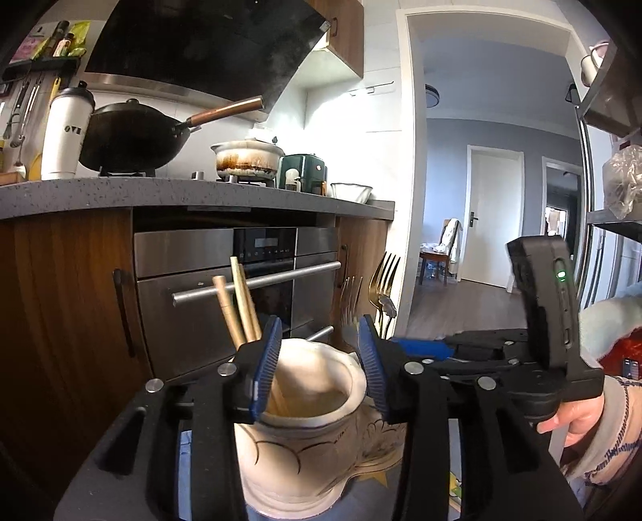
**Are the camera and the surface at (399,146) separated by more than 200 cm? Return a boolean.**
false

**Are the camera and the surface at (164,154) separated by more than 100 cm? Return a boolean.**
false

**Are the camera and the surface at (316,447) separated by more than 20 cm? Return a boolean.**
false

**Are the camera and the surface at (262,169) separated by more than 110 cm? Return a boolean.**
false

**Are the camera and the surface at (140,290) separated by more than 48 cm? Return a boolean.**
false

